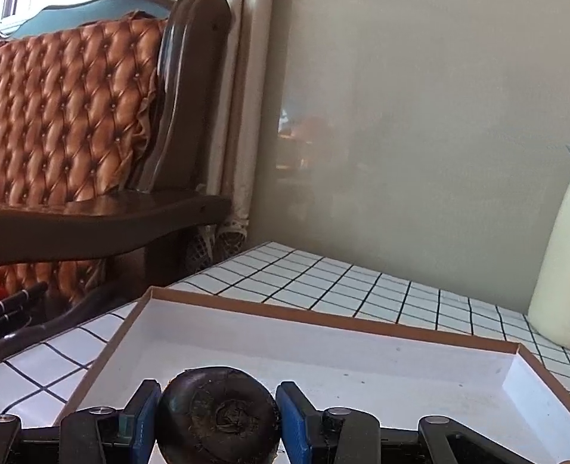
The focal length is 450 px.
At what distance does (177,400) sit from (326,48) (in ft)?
2.24

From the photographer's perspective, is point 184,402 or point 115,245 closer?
point 184,402

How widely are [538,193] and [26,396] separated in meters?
0.69

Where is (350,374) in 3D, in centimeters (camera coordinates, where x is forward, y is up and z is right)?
(34.2, -11.2, 5.4)

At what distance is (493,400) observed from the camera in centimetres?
33.6

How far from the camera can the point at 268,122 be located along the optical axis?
75.0 cm

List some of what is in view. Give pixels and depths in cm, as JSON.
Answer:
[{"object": "dark round fruit", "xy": [218, 428], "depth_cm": 11.9}, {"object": "white box", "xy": [339, 349], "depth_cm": 34.5}]

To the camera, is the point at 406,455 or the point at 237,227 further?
the point at 237,227

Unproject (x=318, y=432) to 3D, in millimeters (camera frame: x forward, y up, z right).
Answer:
(100, -48, 9)

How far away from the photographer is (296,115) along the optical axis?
732 millimetres

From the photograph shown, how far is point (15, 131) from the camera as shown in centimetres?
67.7

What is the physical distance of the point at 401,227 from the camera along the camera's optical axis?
69.3 centimetres

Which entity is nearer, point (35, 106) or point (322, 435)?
point (322, 435)

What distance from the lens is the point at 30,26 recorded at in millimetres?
761

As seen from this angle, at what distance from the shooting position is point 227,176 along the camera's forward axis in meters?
0.74

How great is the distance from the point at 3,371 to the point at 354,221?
0.57 meters

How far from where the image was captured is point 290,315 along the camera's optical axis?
342mm

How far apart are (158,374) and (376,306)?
1.017 ft
